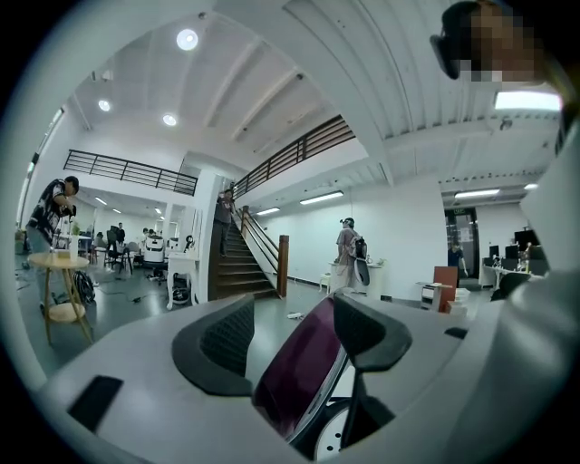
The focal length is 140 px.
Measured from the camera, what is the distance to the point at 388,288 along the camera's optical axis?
91.18 inches

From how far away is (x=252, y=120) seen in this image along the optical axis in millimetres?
4722

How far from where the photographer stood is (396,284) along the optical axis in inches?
87.55

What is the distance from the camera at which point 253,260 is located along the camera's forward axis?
3256 mm

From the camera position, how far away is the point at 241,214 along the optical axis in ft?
14.70

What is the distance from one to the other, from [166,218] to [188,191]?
4.951 ft

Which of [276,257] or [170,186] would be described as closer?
[276,257]

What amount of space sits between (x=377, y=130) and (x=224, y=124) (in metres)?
6.45

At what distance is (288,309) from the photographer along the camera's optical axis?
80.96 inches

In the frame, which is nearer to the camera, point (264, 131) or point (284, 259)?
point (284, 259)

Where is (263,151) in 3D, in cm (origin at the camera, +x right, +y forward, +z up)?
(-158.4, 643.7, 406.4)

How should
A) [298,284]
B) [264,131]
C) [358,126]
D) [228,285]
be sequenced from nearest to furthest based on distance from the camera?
[358,126]
[228,285]
[298,284]
[264,131]

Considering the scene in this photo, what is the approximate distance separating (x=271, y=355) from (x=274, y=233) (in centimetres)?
413.2

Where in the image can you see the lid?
(299,372)

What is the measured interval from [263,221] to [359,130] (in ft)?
15.74

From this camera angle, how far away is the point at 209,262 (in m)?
1.71

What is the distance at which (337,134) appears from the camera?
2.31 meters

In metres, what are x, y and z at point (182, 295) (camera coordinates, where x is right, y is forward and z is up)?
(-1.787, 1.715, -1.060)
